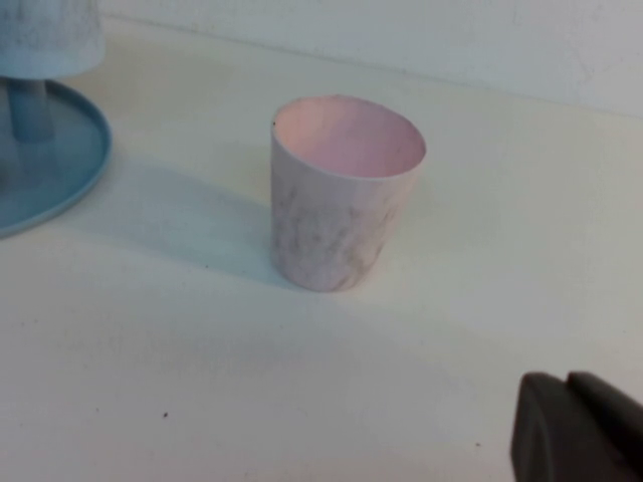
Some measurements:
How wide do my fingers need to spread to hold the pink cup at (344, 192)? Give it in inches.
Around 2.6 inches
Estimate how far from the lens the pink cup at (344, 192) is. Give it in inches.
Around 10.4 inches
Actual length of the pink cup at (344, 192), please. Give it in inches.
Around 3.9 inches
